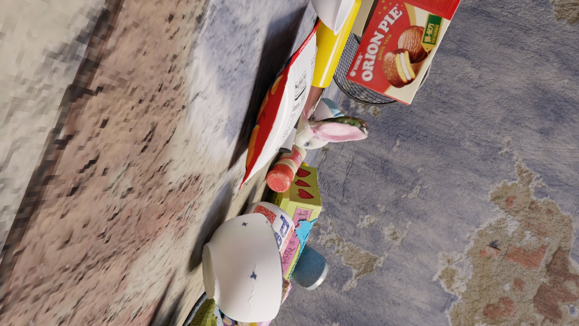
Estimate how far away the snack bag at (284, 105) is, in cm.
41.3
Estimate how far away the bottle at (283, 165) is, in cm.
71.3
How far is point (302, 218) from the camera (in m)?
0.767
